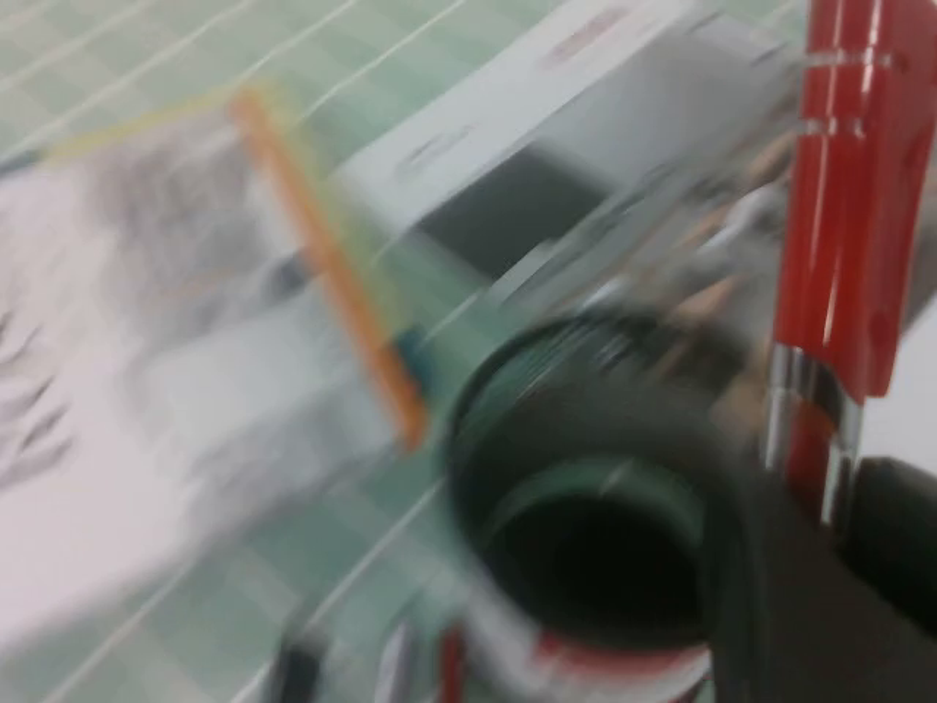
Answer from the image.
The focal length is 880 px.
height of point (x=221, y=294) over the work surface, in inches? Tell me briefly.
Its height is 1.7 in.

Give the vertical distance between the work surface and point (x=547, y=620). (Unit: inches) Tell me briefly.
It's 3.7 in up.

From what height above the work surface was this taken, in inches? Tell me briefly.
The camera is at 11.8 in.

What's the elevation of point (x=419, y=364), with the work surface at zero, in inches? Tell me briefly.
It's 1.1 in up.

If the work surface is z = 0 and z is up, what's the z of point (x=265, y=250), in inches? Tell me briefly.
It's 1.7 in up.

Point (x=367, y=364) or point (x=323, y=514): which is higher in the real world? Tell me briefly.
It's point (x=367, y=364).

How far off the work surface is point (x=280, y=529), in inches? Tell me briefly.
Its height is 0.0 in.

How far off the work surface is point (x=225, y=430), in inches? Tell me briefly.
It's 1.7 in up.

